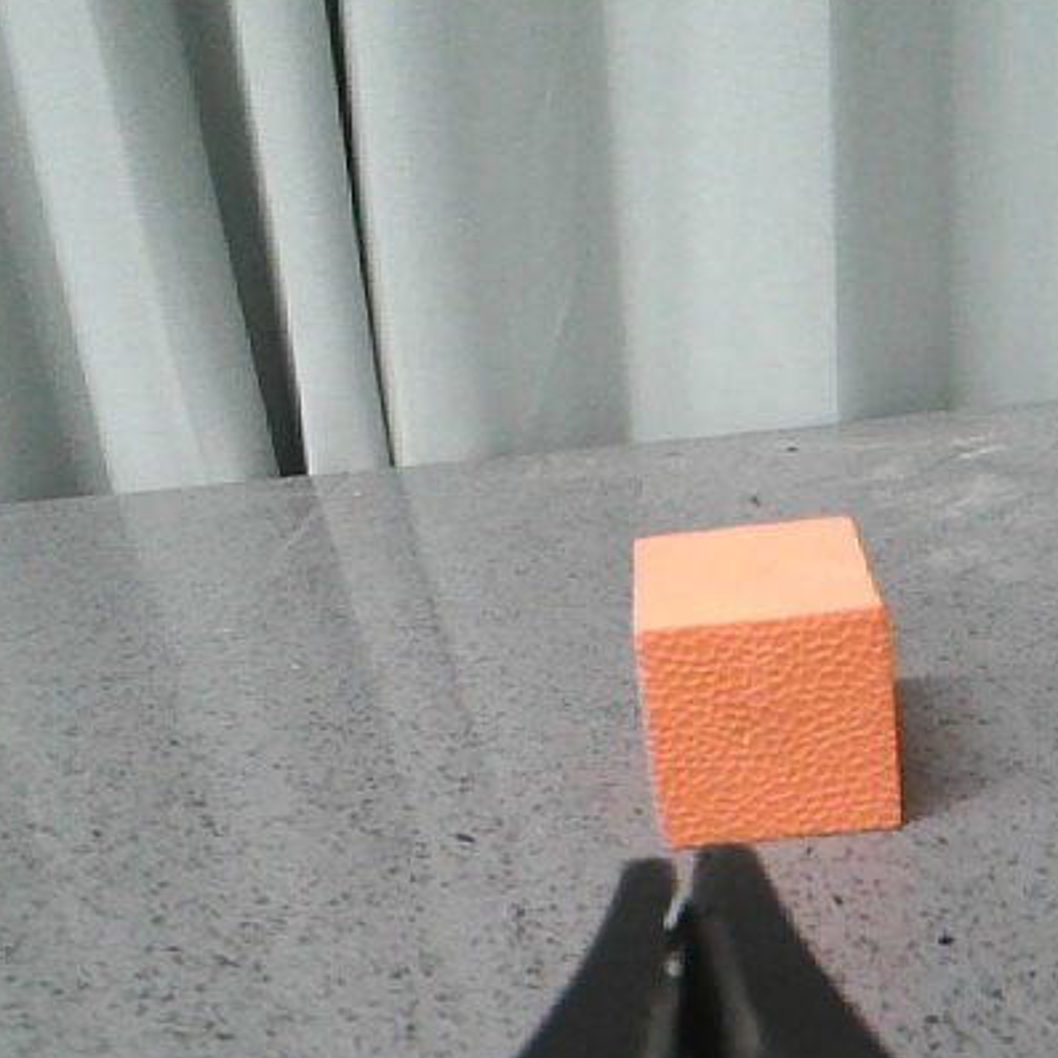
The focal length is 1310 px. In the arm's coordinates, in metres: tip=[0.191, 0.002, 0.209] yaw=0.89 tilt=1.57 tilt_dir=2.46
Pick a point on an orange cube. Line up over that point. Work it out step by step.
Orange cube: at (760, 622)
Going straight down, the gripper lands: below the image
Gap right in the image ≈ 0.007 m
Gap up in the image ≈ 0.178 m
Image right, in the arm's axes = (cos(yaw), sin(yaw)) = (cos(0.89), sin(0.89)) = (0.629, 0.777)
Image up, in the arm's axes = (-sin(yaw), cos(yaw)) = (-0.777, 0.629)
Move = gap right · image right + gap up · image up = 0.007 · (0.629, 0.777) + 0.178 · (-0.777, 0.629) = (-0.134, 0.117) m
Goal = tip + move = (0.191, 0.002) + (-0.134, 0.117) = (0.057, 0.119) m
Length of the move = √((-0.134)² + 0.117²) = 0.178 m
Lined up to begin with (within 0.02 m)? 0.178 ≥ 0.02, so no
